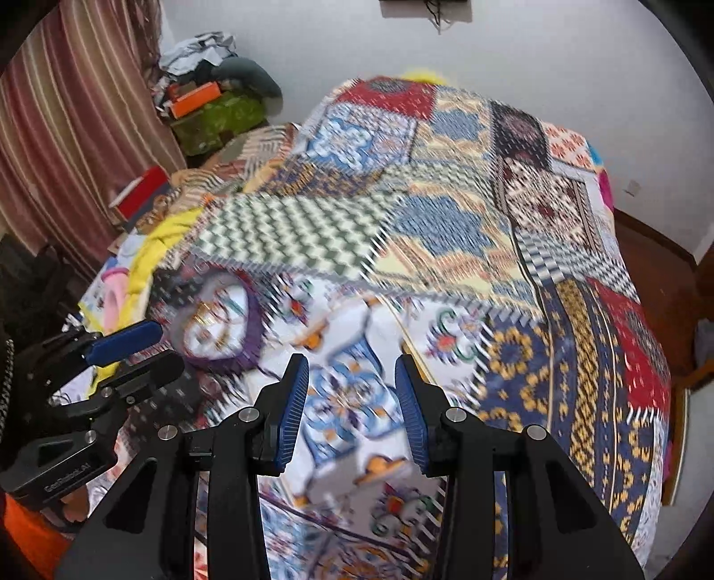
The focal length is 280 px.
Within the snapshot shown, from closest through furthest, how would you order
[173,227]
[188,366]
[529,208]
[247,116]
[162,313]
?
[188,366] → [162,313] → [529,208] → [173,227] → [247,116]

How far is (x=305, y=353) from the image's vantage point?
0.790 ft

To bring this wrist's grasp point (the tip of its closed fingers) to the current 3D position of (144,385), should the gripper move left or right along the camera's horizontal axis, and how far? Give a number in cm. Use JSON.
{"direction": "left", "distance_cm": 10.2}

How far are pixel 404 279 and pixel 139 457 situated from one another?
23.5 centimetres

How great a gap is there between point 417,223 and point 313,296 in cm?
14.3

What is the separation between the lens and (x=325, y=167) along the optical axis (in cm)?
49.2

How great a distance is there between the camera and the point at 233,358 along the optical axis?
218mm

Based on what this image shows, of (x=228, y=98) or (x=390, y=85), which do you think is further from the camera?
(x=228, y=98)

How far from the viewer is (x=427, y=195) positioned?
1.130 ft

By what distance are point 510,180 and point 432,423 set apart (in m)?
0.535

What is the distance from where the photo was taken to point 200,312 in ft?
0.840

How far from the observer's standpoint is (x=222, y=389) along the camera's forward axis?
22.7 centimetres

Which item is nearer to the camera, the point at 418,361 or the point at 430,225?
the point at 418,361

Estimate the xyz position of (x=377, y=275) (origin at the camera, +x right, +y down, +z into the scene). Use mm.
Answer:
(27, -18, 253)

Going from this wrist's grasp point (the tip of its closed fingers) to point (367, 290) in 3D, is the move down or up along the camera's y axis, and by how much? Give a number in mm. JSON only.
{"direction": "up", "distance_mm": 41}

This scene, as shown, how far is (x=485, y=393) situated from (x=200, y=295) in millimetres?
285

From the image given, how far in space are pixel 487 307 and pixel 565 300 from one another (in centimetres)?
10.0

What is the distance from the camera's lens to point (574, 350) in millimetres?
162

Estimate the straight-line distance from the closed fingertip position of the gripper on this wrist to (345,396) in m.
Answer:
0.100

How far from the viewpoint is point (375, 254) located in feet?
0.873

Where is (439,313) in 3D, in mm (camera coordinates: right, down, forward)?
(76, 16, 219)

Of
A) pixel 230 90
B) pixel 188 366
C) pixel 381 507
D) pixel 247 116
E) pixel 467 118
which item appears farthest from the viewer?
pixel 247 116

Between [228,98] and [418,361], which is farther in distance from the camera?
[228,98]

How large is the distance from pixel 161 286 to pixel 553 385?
1.487 ft

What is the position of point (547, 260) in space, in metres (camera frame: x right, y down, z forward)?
(0.248, -0.043, 0.275)

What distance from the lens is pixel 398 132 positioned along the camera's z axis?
0.522 metres

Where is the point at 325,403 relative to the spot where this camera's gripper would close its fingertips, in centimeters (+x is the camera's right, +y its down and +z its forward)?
(-1.9, 5.3, 8.7)
